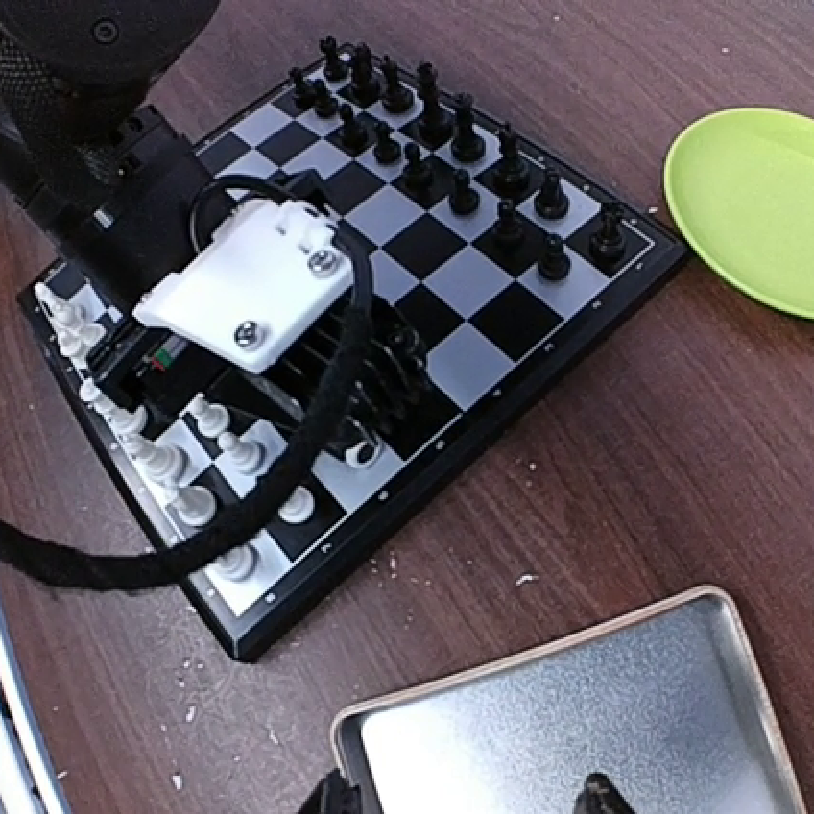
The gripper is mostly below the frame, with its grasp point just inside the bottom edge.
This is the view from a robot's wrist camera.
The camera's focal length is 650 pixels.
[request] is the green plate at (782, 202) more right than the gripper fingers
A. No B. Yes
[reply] B.
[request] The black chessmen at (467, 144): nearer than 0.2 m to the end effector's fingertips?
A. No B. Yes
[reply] A.
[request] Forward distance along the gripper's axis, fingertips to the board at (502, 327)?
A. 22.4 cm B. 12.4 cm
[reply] A.
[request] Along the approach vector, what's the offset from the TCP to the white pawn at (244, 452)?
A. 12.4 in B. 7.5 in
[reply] B.
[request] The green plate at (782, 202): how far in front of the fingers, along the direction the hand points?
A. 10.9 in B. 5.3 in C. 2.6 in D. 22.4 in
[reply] A.
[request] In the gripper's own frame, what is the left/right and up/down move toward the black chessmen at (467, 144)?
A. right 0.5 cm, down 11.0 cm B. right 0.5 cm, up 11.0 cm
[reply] B.
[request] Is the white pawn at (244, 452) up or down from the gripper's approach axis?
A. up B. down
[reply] B.
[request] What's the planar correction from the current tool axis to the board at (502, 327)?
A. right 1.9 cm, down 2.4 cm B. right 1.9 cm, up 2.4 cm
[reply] B.
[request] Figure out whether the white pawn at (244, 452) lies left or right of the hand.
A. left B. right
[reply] A.
